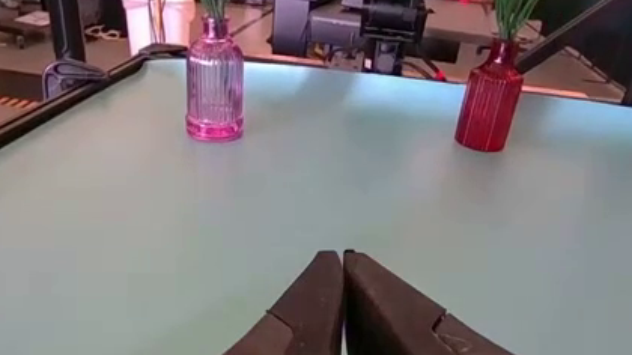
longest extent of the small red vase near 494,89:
123 mm
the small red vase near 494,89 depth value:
538 mm
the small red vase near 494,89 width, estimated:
56 mm
